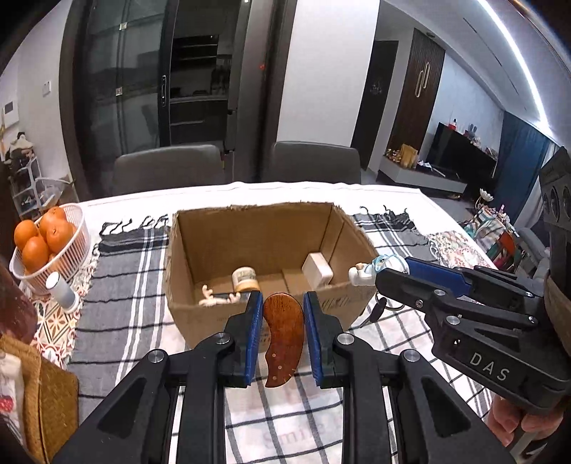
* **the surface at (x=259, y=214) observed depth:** 0.30 meters
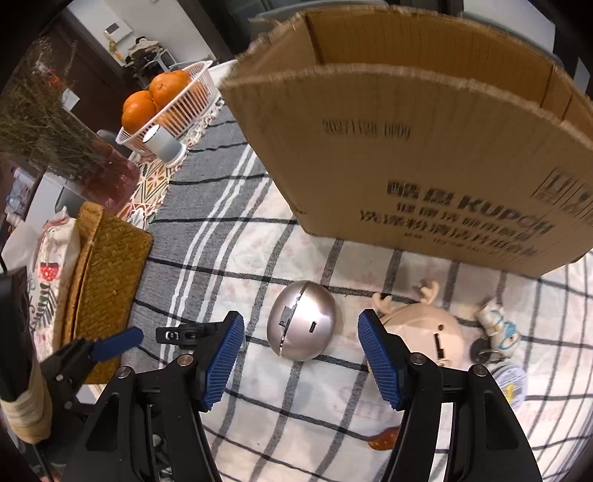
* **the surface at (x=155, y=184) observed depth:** 0.32 meters
